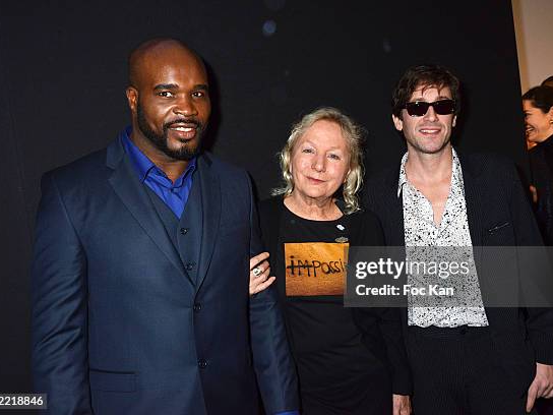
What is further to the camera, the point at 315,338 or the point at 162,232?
the point at 315,338

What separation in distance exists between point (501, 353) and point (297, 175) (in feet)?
4.27

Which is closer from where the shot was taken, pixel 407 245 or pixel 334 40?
pixel 407 245

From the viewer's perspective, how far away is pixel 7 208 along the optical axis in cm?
210

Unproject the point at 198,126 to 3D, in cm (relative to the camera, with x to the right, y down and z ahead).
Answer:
(-28, -30, 171)

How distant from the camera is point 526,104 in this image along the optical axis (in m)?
3.81

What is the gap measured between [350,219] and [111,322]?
1.25 m

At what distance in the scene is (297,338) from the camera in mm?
2145

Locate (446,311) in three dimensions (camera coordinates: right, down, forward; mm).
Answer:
(821, 502, 2221)

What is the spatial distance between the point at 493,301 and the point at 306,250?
0.94 meters

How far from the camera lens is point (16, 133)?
210 centimetres

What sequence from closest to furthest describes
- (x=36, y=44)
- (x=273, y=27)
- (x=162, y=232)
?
(x=162, y=232) → (x=36, y=44) → (x=273, y=27)

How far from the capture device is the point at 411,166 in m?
2.46

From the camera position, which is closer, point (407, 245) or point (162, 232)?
point (162, 232)

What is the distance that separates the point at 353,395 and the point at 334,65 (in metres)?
1.83

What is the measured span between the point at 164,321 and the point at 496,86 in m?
2.74

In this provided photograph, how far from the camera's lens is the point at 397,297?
7.58 ft

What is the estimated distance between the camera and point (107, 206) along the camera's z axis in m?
1.59

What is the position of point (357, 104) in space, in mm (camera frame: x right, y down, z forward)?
(492, -628, 2819)

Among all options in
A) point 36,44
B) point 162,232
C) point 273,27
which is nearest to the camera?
point 162,232

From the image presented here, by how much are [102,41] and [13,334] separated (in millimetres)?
1403

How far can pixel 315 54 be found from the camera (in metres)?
2.73

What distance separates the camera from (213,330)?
5.60 feet
